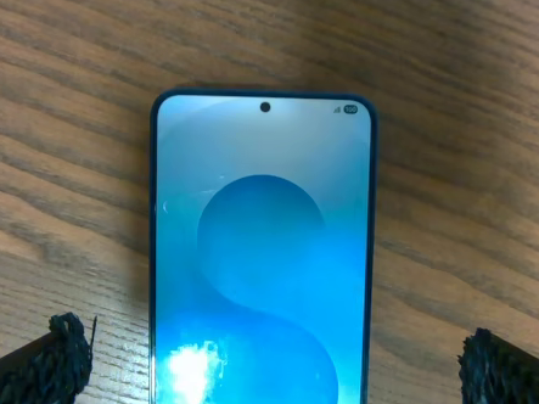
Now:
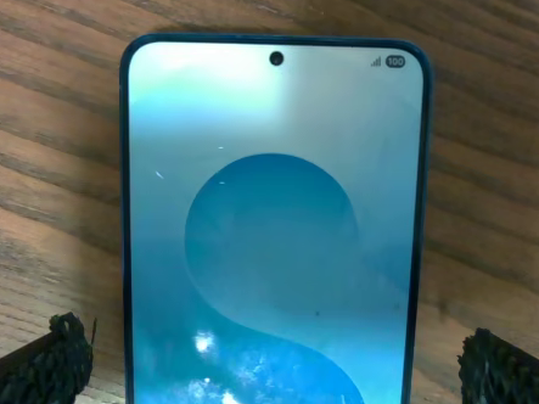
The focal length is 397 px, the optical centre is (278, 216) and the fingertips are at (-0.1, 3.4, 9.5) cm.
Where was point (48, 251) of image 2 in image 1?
[89, 250]
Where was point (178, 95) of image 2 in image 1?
[193, 133]
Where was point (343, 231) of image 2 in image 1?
[314, 231]
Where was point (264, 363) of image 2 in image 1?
[256, 334]
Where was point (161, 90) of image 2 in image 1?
[180, 129]
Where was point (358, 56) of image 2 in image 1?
[324, 105]
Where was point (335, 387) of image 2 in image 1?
[309, 354]
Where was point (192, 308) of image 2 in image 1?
[203, 293]
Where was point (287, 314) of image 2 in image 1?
[273, 295]
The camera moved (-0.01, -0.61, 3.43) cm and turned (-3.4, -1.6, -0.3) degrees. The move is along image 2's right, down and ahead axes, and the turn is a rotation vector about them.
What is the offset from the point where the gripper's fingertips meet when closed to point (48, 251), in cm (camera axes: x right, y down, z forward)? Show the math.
In image 1: (89, 250)
Lens distortion: small
Corrected for the turn = (89, 250) rotated by (3.4, 1.6, 0.3) degrees = (103, 225)
Parallax in x = 103 - 48 = 55 px
Pixels from centre = 103 - 278 = -175 px
Depth = (focal length * move right - pixels from centre * move ahead) / parallax = (397 * (-0.01) - (-175) * 3.43) / 55 = (-3.97 - (-600.25)) / 55 = 596.28 / 55 = 10.8 cm
Right of the camera = (x - centre x) * depth / focal length = (48 - 278) * 10.8 / 397 = -6.3 cm
Down from the camera = (y - centre y) * depth / focal length = (251 - 216) * 10.8 / 397 = 1.0 cm
Offset = (right, down, depth) - fingertips = (-6.3, 1.0, 10.8) - (-0.1, 3.4, 9.5) = (-6.2, -2.4, 1.3) cm
Between the fingers? no
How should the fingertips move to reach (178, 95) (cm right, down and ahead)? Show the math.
In image 1: (193, 133)
Lens distortion: small
Corrected for the turn = (193, 133) rotated by (3.4, 1.6, 0.3) degrees = (204, 108)
Parallax in x = 204 - 178 = 26 px
Pixels from centre = 204 - 278 = -74 px
Depth = (focal length * move right - pixels from centre * move ahead) / parallax = (397 * (-0.01) - (-74) * 3.43) / 26 = (-3.97 - (-253.82)) / 26 = 249.85 / 26 = 9.6 cm
Right of the camera = (x - centre x) * depth / focal length = (178 - 278) * 9.6 / 397 = -2.4 cm
Down from the camera = (y - centre y) * depth / focal length = (95 - 216) * 9.6 / 397 = -2.9 cm
Offset = (right, down, depth) - fingertips = (-2.4, -2.9, 9.6) - (-0.1, 3.4, 9.5) = (-2.3, -6.3, 0.1) cm
Between the fingers? no
